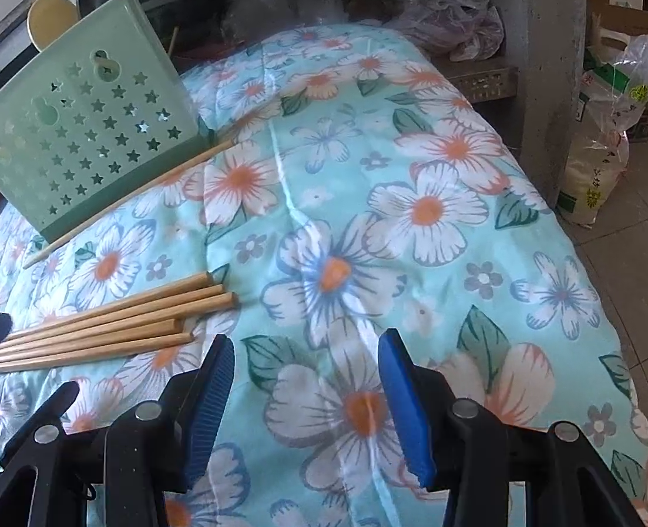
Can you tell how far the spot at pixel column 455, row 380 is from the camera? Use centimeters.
Maybe 12.9 cm.
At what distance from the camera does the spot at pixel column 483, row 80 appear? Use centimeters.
Around 49.0 cm.
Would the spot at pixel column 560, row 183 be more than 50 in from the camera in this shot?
no
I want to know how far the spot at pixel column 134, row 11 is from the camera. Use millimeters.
It's about 168 mm away.
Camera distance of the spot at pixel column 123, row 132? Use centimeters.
21.7 cm from the camera.
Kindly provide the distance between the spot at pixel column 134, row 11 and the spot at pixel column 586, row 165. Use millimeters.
approx 823 mm
